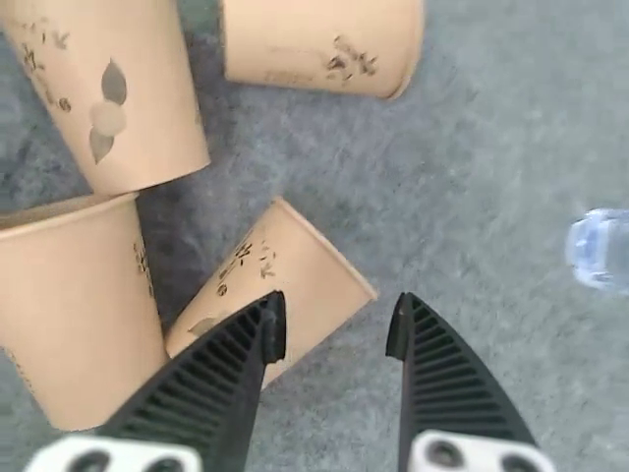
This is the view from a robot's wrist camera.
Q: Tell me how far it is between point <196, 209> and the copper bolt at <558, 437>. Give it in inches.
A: not found
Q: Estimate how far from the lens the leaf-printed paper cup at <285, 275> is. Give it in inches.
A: ~7.5 in
